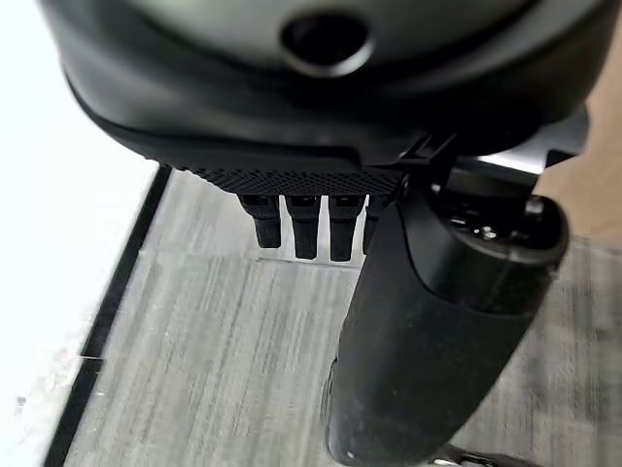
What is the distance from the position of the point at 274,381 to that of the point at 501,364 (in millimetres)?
568

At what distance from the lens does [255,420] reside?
0.542 metres

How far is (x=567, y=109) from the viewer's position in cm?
5.2

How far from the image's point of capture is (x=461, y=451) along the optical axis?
1.445 feet

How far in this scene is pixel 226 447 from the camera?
538 mm

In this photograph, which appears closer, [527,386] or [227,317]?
[527,386]

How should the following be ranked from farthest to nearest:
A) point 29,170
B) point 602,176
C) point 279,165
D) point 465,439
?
point 29,170, point 465,439, point 602,176, point 279,165

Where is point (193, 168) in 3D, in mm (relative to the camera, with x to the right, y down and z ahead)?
(-32, -18, 71)

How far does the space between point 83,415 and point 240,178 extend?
2.763 feet

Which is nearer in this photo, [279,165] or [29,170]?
[279,165]

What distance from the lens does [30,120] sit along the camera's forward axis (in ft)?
1.810

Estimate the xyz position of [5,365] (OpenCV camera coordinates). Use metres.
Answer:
(-0.600, 0.226, 0.539)

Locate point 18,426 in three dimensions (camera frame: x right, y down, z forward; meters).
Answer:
(-0.601, 0.357, 0.560)

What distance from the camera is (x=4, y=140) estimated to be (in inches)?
20.39

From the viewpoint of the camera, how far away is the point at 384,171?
66mm

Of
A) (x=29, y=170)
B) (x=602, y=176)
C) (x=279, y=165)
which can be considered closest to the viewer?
(x=279, y=165)

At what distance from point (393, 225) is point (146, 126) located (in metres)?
0.049

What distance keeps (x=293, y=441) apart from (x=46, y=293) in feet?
1.875

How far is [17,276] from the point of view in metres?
0.551

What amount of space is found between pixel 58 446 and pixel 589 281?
1048 mm

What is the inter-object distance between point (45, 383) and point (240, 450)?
1.446 feet

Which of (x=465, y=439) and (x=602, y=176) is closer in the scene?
(x=602, y=176)

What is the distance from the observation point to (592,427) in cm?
41.4
